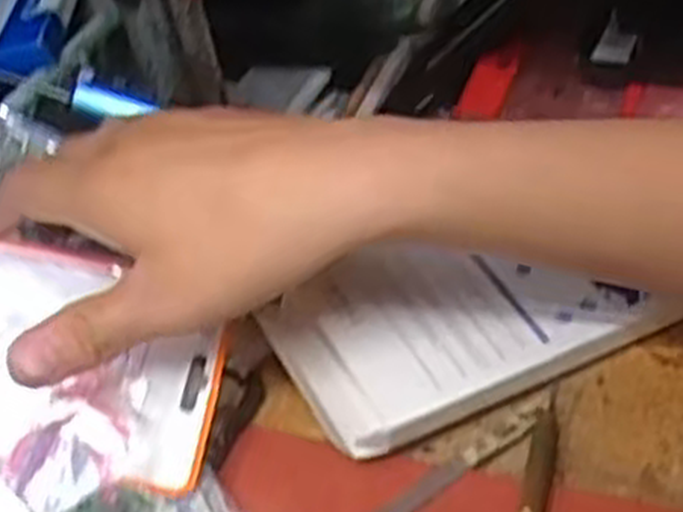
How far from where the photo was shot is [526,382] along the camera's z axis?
42.7 cm

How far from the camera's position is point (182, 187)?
354 millimetres

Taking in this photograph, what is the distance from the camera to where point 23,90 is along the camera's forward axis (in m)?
0.508

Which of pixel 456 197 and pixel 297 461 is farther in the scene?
pixel 297 461

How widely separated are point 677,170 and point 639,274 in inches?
1.65

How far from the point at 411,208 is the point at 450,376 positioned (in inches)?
3.52

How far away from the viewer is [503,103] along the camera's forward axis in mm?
651

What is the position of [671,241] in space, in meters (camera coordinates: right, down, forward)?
(0.111, -0.005, 0.363)

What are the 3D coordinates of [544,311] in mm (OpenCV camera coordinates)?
(81, 22, 433)

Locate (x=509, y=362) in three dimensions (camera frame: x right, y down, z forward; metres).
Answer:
(0.065, 0.041, 0.417)

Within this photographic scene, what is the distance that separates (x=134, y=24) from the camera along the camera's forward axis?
507mm

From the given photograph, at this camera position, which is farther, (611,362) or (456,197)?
(611,362)

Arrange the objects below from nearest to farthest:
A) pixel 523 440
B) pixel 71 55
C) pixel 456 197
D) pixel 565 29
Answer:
pixel 456 197, pixel 523 440, pixel 71 55, pixel 565 29

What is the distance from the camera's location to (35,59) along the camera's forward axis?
51.2 cm

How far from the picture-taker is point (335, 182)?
34.8 cm

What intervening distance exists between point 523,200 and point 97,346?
0.151m

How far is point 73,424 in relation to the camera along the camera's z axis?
38.7cm

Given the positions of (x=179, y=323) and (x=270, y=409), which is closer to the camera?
(x=179, y=323)

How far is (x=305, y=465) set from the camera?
16.49 inches

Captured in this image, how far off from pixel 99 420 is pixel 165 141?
4.10 inches

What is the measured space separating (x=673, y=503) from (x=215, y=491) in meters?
0.166

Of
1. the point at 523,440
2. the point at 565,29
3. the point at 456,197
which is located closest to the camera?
the point at 456,197

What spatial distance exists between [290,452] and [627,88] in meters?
0.321
